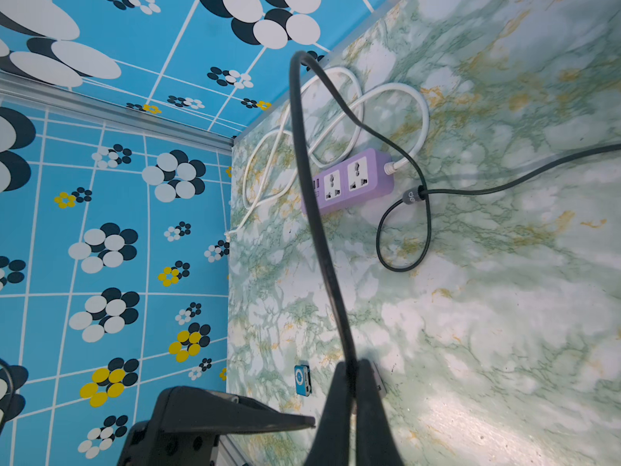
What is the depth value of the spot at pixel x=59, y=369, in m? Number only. 0.612
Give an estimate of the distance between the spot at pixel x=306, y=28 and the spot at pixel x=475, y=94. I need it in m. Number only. 0.308
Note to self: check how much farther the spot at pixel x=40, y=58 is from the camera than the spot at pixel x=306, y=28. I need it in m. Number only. 0.127
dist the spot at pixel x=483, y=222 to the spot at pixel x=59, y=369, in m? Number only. 0.820
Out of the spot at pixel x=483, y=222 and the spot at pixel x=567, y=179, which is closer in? spot at pixel x=567, y=179
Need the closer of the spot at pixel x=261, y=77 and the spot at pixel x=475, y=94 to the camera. spot at pixel x=475, y=94
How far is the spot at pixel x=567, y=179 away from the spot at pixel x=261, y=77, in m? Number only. 0.532
